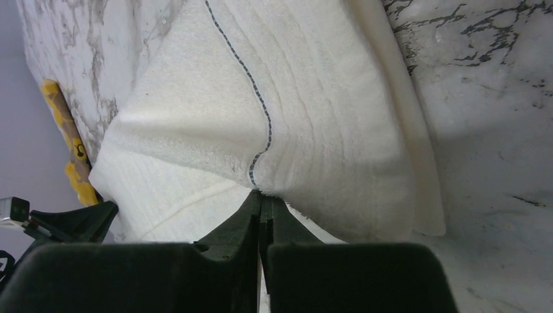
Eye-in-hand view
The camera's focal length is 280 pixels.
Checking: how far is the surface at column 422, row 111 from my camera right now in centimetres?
10.2 cm.
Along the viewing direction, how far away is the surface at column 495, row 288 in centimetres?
10.7 cm.
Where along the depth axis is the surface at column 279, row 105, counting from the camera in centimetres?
14.0 cm.
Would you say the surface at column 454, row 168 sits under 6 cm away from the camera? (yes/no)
No.
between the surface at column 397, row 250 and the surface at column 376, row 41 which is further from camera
The surface at column 376, row 41.
